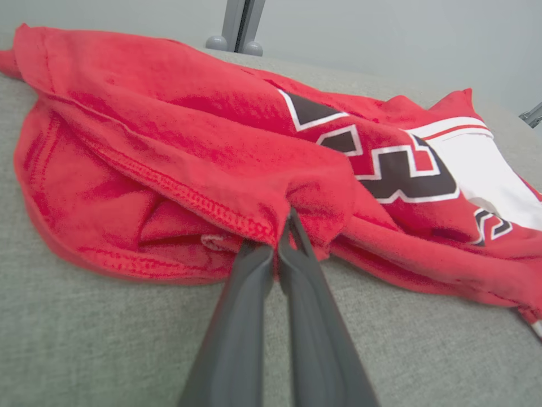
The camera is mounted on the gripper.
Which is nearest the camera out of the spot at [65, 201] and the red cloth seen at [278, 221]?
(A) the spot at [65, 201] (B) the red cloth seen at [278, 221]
(B) the red cloth seen at [278, 221]
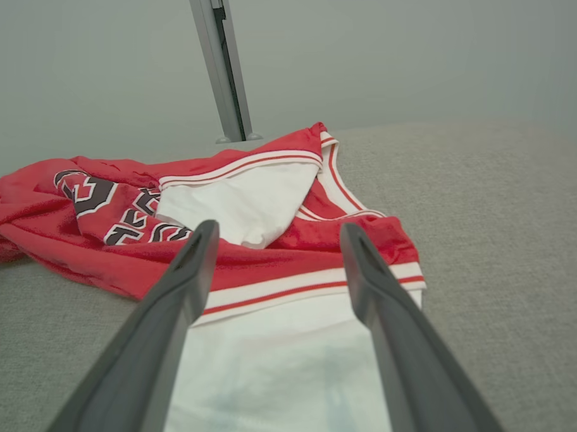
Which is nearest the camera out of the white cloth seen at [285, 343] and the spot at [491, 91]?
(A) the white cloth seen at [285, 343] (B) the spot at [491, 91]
(A) the white cloth seen at [285, 343]
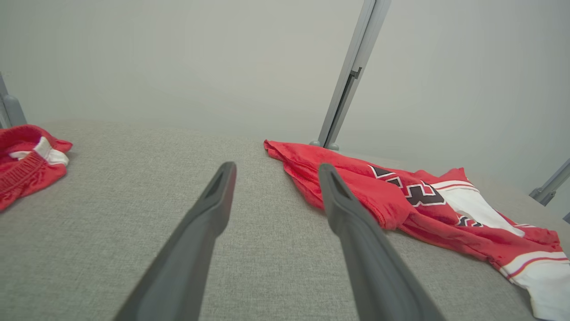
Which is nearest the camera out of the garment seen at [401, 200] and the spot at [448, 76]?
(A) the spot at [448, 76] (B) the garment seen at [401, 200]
(B) the garment seen at [401, 200]
